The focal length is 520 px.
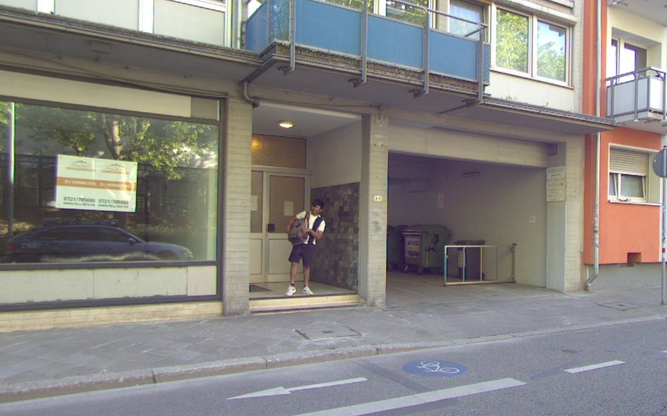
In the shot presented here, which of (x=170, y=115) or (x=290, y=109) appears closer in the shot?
(x=170, y=115)

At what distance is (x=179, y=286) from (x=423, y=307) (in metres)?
4.10

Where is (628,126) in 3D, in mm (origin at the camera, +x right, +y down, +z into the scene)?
(7336, -1942, 12650)

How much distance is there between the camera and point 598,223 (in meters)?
12.1

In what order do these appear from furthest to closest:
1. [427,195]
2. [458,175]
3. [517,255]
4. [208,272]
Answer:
[427,195], [458,175], [517,255], [208,272]

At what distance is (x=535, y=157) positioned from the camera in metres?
12.2

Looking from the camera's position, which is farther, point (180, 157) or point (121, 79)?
point (180, 157)

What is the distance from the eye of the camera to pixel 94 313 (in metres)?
7.52

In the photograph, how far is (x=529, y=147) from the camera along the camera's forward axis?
12.1 meters

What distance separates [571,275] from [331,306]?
20.8 feet

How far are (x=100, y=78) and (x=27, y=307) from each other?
314 centimetres

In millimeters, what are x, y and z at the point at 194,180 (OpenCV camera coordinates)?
(-2457, -457, 9510)

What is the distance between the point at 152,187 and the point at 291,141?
17.2 feet

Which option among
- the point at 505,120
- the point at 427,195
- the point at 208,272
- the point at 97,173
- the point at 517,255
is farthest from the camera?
the point at 427,195

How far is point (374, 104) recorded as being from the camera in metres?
9.51

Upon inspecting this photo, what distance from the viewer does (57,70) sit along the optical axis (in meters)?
7.39

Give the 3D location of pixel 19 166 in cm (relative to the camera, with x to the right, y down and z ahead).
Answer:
(-1003, -127, 1755)

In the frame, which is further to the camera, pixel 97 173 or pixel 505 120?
pixel 505 120

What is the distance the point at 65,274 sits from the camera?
24.4 feet

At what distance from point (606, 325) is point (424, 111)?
485cm

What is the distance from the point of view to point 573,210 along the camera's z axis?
39.2 feet

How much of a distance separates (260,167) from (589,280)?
812cm

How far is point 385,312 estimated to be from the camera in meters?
8.66
